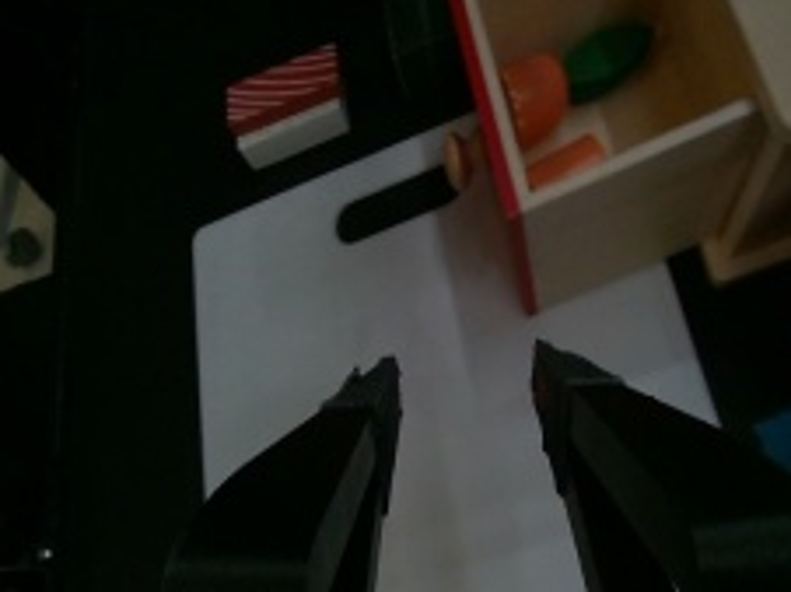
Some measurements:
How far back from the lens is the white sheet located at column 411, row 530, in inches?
11.4 inches

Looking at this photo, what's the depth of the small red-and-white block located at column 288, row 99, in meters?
0.349 meters

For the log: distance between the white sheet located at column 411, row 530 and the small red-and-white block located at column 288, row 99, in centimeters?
21.3 centimeters

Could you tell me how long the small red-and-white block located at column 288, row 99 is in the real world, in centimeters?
7.7 centimeters

